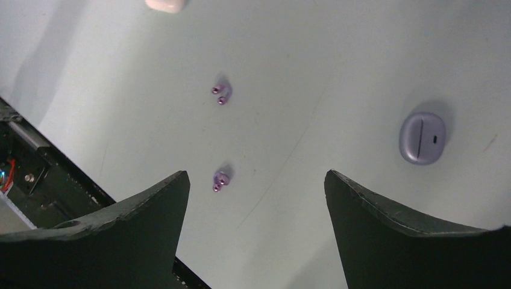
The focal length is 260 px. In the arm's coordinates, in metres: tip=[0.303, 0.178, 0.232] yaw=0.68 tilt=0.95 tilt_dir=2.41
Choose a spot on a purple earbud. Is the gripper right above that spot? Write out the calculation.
Purple earbud: at (220, 90)
Where the gripper would land: (292, 165)
Error right in the image ≈ -0.102 m
Error up in the image ≈ 0.108 m
Image right, in the arm's axes = (cos(yaw), sin(yaw)) = (cos(0.68), sin(0.68)) = (0.778, 0.629)
Image up, in the arm's axes = (-sin(yaw), cos(yaw)) = (-0.629, 0.778)
Move = error right · image right + error up · image up = -0.102 · (0.778, 0.629) + 0.108 · (-0.629, 0.778) = (-0.147, 0.020) m
Goal = tip + move = (0.303, 0.178) + (-0.147, 0.020) = (0.156, 0.198) m
Distance to move = √((-0.147)² + 0.020²) = 0.148 m
Lined up (within 0.02 m)? 0.148 ≥ 0.02, so no
